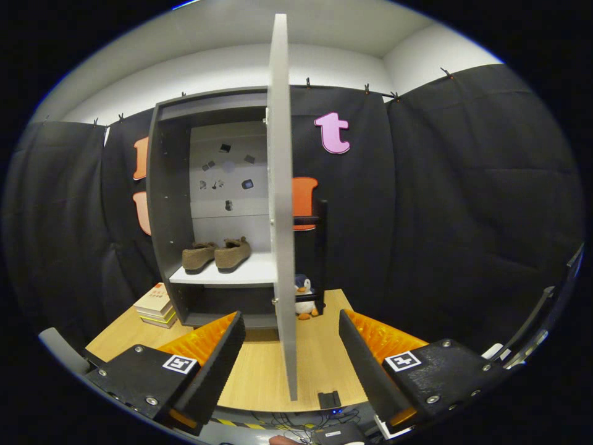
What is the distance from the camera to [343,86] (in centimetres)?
87.0

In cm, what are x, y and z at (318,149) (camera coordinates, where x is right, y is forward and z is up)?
(10.6, 90.5, 40.0)

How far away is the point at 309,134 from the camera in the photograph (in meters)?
0.89

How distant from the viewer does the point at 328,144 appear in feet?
2.96

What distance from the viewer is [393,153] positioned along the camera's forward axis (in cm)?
92.7

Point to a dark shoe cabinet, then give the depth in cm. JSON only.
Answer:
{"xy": [168, 204], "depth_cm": 54.4}

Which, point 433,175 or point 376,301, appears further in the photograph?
point 376,301

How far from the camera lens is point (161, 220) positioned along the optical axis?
496mm

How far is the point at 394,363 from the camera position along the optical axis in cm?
6.0

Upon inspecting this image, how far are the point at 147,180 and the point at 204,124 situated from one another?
0.37m

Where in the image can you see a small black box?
(329, 399)

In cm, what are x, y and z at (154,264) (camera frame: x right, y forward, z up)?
(-80.0, 91.2, -26.5)

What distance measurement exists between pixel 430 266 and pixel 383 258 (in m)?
0.27

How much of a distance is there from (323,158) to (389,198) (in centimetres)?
40.0

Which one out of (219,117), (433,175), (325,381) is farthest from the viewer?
(433,175)

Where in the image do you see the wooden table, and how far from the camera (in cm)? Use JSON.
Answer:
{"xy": [321, 358], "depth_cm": 48.8}

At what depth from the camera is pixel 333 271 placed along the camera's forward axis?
99.4 cm

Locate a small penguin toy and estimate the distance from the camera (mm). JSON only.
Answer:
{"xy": [306, 308], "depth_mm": 736}

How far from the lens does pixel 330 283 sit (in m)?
1.00

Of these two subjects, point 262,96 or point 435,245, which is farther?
point 435,245

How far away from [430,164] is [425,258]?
1.754 feet
